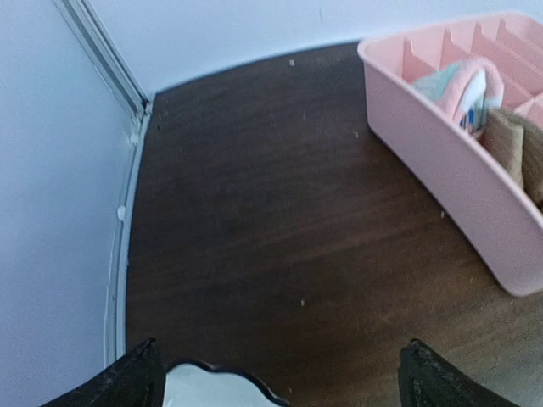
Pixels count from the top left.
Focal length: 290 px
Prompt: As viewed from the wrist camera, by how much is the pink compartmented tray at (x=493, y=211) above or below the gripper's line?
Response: Offset is 2.9 cm up.

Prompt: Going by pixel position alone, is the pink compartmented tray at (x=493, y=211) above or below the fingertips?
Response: In the photo, the pink compartmented tray at (x=493, y=211) is above the fingertips.

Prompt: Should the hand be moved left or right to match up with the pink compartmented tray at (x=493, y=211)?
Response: Looks like right.

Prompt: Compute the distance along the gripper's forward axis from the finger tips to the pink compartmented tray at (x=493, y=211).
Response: About 6.6 cm.

